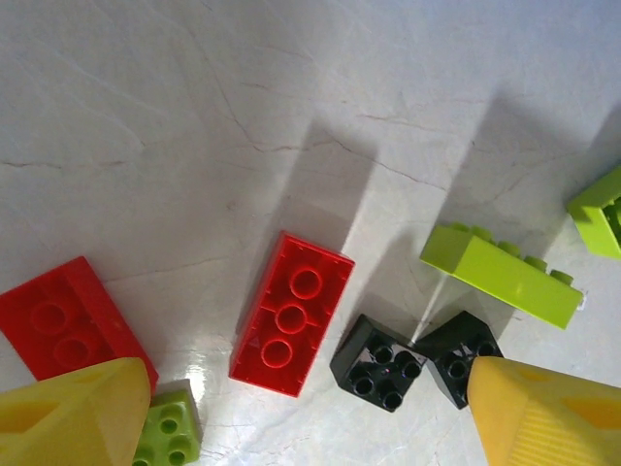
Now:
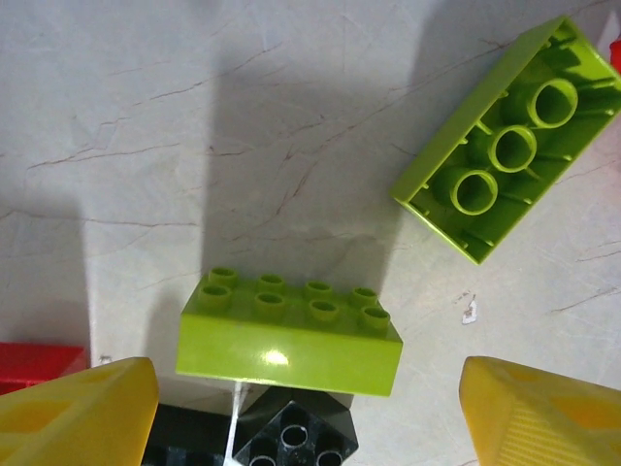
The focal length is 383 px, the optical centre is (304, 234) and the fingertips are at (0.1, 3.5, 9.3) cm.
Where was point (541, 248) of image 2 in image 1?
out of view
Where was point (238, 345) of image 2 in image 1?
[500, 266]
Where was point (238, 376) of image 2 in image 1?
[488, 288]
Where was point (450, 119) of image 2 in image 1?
[610, 175]
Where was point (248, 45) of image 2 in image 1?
[516, 88]
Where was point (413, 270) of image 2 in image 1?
[559, 262]
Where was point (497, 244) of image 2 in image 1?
out of view
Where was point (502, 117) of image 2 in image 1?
out of view
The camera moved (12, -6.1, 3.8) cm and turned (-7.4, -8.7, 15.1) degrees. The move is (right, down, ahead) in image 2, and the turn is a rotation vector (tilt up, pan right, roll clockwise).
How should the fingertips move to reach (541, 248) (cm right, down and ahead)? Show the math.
Match in image 1: out of view, so can't triangulate
Estimated depth ≈ 13.9 cm
Right of the camera = (x - centre x) * depth / focal length = (541 - 304) * 13.9 / 383 = 8.6 cm
Down from the camera = (y - centre y) * depth / focal length = (248 - 234) * 13.9 / 383 = 0.5 cm
From the fingertips = (right, down, depth) - fingertips = (8.6, 0.5, 13.9) - (0.1, 3.5, 9.3) = (8.5, -3.0, 4.6) cm
If I closed now, would that point be between the fingertips? no
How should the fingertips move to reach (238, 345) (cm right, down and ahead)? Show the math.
Match in image 1: (500, 266)
Lens distortion: small
With the camera's turn undone = (500, 266) rotated by (7.4, 8.7, -15.1) degrees = (576, 152)
Shift in x = 576 - 238 = 338 px
Pixels from centre = 576 - 304 = 272 px
Depth = (focal length * move right - pixels from centre * move ahead) / shift = (383 * 12 - 272 * 3.8) / 338 = (4596 - 1033.6) / 338 = 3562.4 / 338 = 10.5 cm
Right of the camera = (x - centre x) * depth / focal length = (238 - 304) * 10.5 / 383 = -1.8 cm
Down from the camera = (y - centre y) * depth / focal length = (345 - 234) * 10.5 / 383 = 3.0 cm
From the fingertips = (right, down, depth) - fingertips = (-1.8, 3.0, 10.5) - (0.1, 3.5, 9.3) = (-1.9, -0.5, 1.2) cm
If I closed now, would that point be between the fingertips? maybe
